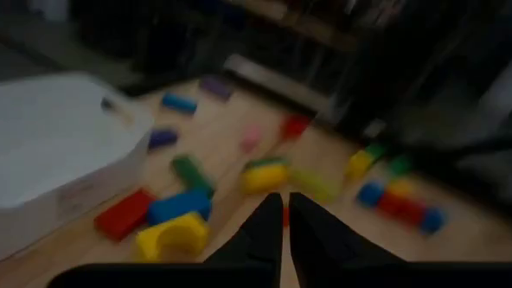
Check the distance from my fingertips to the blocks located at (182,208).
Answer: 21.8 centimeters
